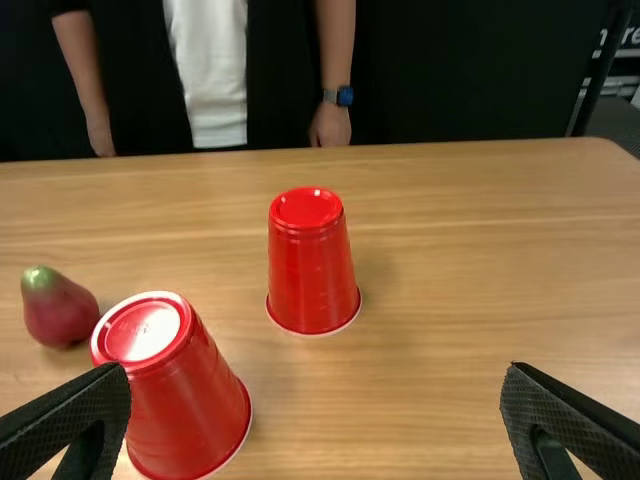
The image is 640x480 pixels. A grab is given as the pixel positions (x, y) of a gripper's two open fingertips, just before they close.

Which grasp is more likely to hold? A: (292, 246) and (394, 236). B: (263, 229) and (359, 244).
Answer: B

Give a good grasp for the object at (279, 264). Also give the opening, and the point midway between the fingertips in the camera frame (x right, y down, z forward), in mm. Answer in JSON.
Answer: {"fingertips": [[258, 247], [360, 238]], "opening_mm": 89, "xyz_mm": [-4, 1, 338]}

